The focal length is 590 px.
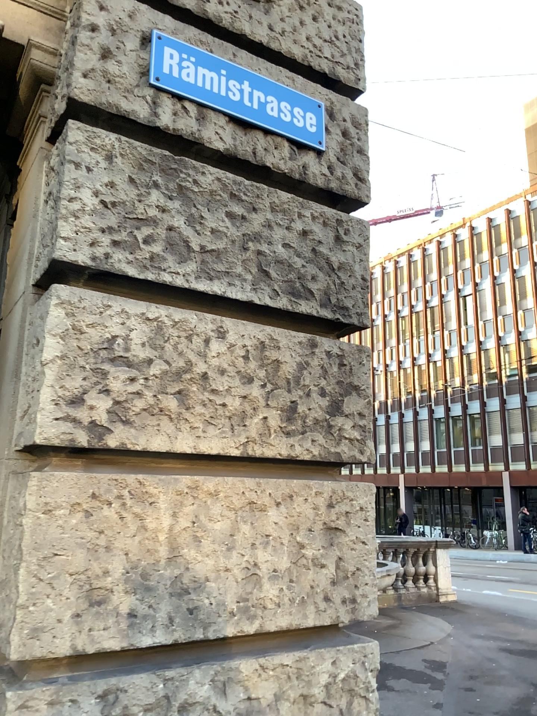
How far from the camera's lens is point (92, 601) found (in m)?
1.51

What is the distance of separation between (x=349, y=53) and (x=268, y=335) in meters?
1.29

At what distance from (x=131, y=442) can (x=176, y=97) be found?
3.69 ft

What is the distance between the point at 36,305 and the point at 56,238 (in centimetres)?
28

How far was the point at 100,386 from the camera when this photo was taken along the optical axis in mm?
1633

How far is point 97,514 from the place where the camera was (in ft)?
5.14

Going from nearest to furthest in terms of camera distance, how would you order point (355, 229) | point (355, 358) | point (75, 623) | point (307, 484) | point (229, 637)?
1. point (75, 623)
2. point (229, 637)
3. point (307, 484)
4. point (355, 358)
5. point (355, 229)

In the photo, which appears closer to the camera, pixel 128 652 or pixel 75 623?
pixel 75 623

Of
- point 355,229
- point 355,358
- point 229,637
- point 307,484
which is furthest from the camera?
point 355,229

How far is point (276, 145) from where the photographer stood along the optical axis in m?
2.14

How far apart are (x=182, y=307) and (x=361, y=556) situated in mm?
1016

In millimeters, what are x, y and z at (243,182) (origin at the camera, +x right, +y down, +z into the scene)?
(-83, -585, 2057)

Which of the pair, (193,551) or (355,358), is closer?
(193,551)

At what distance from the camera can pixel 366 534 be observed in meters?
2.01

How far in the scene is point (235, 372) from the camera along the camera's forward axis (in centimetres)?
188

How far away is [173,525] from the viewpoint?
1.67m

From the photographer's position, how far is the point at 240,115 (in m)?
2.07

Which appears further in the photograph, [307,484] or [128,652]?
[307,484]

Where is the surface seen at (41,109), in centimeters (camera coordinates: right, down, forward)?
(-79, -84, 208)

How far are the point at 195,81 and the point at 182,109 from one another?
123 mm

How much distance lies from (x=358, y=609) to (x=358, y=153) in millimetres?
1664

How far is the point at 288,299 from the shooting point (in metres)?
2.04

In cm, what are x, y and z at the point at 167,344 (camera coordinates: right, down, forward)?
(-30, -2, 177)
